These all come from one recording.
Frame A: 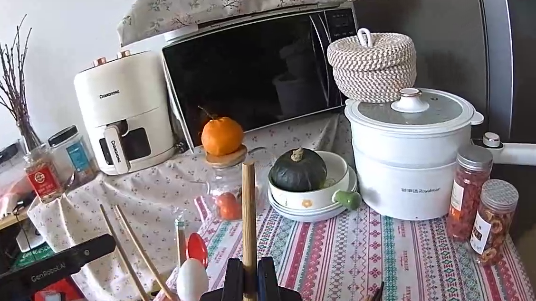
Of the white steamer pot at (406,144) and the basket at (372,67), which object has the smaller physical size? the basket
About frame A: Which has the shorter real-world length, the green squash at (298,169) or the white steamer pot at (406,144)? the green squash
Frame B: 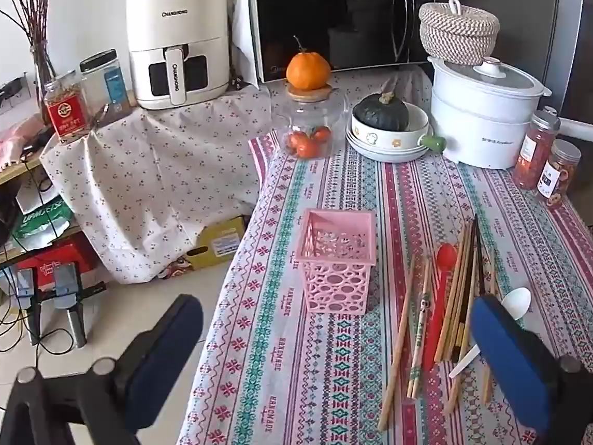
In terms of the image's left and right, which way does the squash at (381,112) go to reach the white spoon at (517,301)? right
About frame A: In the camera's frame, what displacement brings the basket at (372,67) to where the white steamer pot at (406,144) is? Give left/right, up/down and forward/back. 27 millimeters to the right, 131 millimeters down, 38 millimeters back
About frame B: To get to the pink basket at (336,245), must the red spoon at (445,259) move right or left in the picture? left
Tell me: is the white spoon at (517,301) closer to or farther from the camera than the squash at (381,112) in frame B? closer
